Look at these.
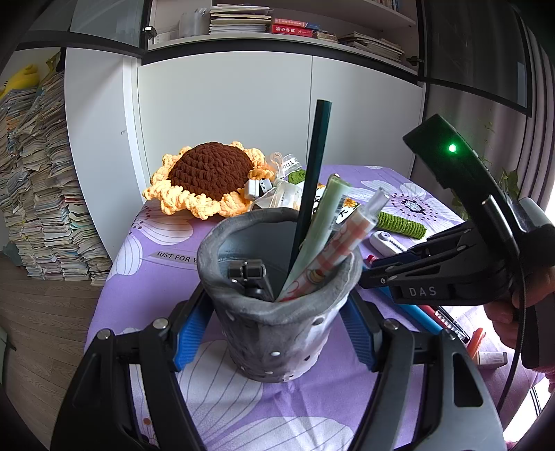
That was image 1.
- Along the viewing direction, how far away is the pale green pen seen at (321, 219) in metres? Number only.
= 0.094
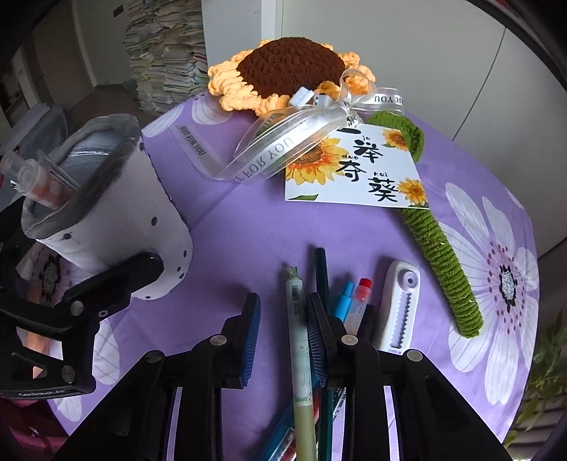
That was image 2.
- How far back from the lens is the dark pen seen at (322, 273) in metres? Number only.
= 0.135
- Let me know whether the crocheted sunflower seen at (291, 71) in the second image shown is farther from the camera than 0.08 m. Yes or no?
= Yes.
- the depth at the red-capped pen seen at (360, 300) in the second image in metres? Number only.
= 0.124
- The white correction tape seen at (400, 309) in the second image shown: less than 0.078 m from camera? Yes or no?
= No.
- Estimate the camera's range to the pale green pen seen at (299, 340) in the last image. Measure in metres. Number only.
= 0.110
